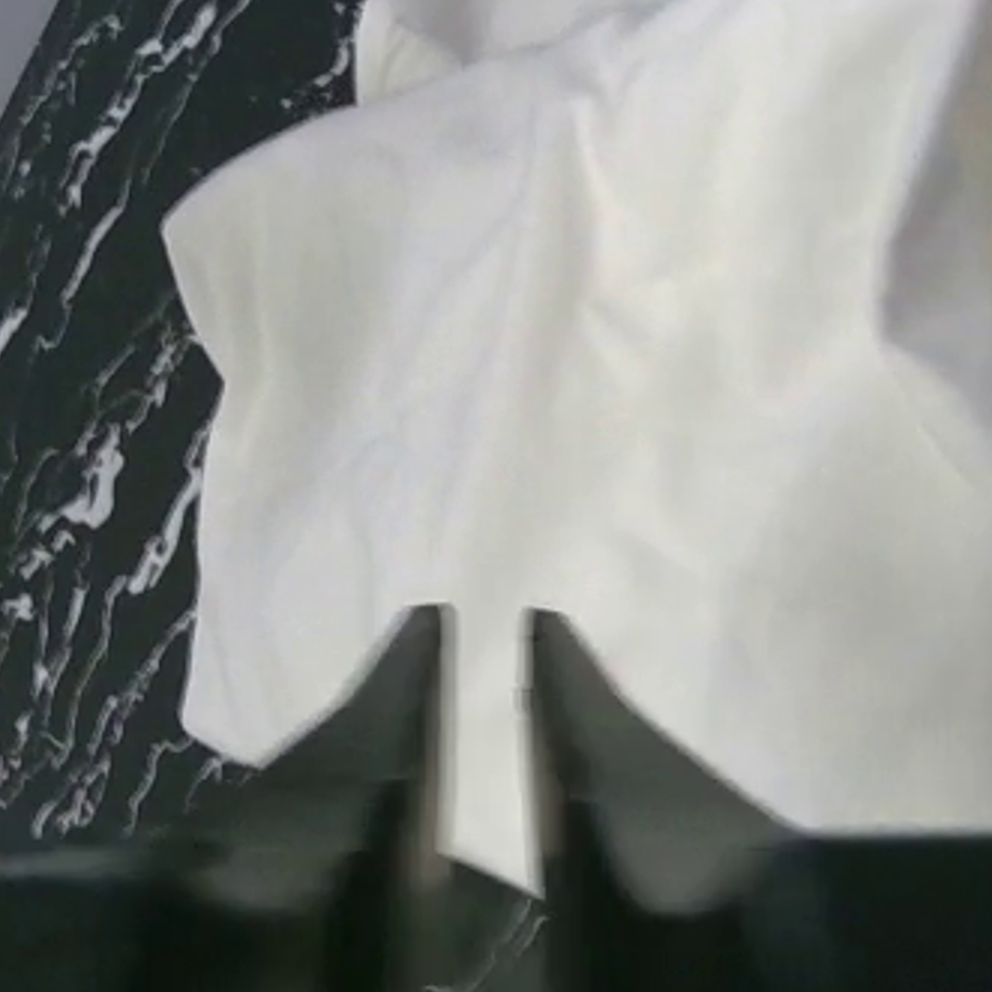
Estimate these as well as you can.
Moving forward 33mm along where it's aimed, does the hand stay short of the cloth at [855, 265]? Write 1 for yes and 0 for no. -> 1
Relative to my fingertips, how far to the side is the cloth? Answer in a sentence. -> Lining my fingers up with the cloth takes a sideways move of 64mm to the right.
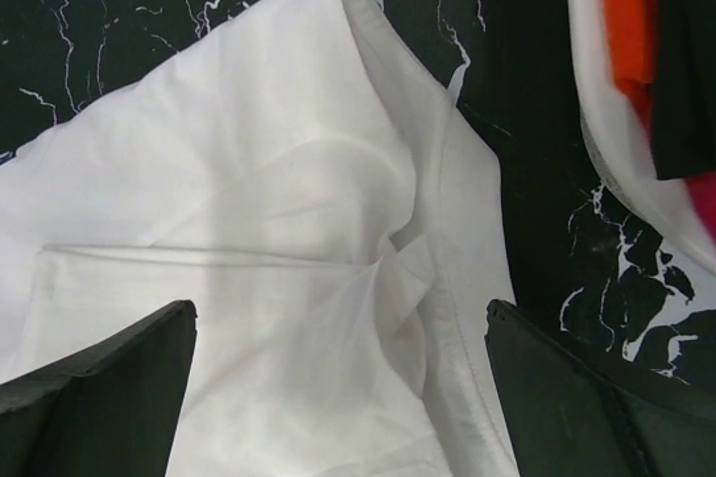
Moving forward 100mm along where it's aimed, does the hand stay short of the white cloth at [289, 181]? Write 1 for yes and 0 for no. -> 0
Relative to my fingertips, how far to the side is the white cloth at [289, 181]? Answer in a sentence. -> Lining my fingers up with the white cloth at [289, 181] takes a sideways move of 20mm to the left.
